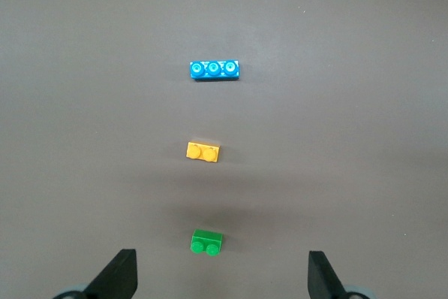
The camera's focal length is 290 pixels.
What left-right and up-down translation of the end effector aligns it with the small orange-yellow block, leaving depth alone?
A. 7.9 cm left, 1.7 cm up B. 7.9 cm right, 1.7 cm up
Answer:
A.
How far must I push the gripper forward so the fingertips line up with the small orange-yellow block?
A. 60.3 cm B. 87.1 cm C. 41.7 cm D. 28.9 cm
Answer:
C.
